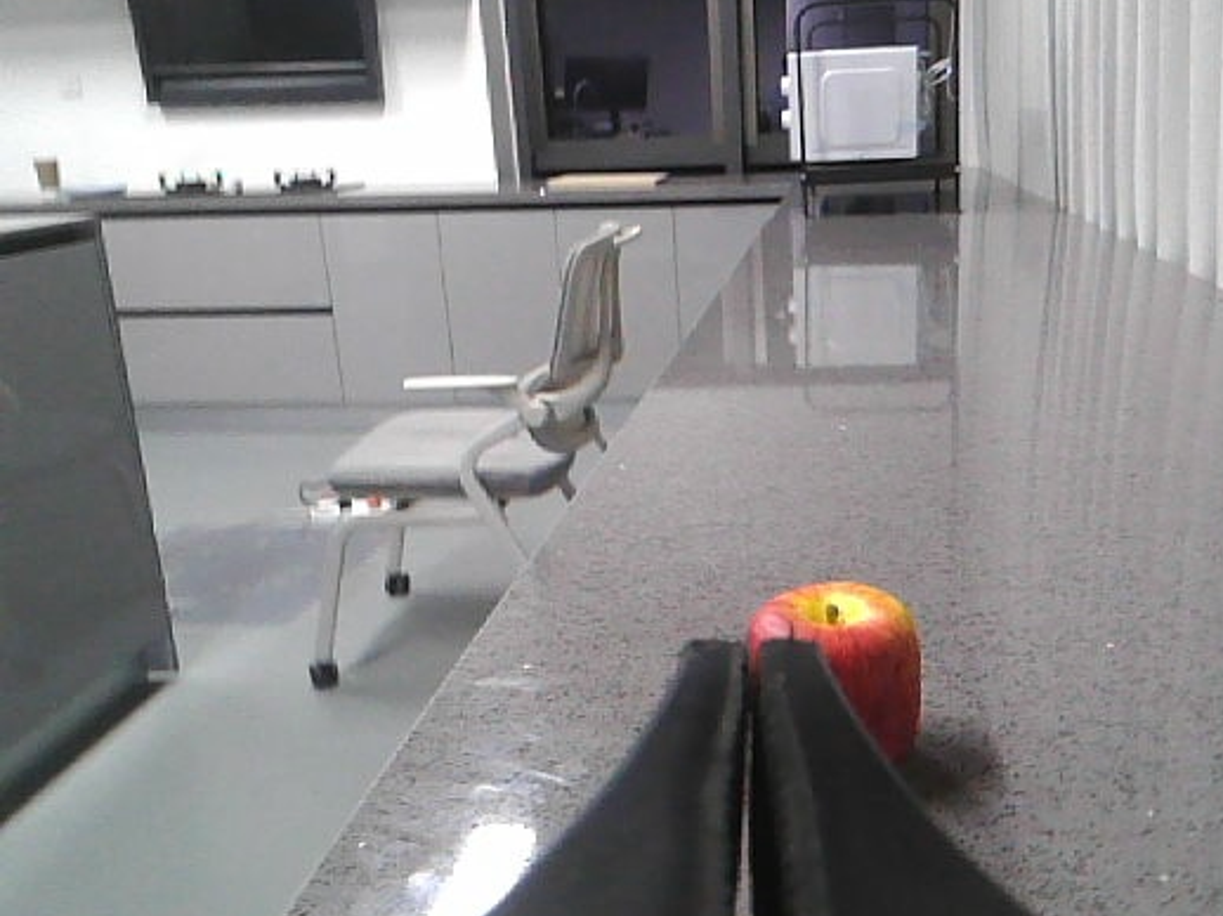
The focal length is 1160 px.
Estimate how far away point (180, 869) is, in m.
1.769
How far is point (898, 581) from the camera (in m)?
0.627
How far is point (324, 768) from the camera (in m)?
2.039
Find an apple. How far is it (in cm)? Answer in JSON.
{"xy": [862, 629], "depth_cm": 42.9}
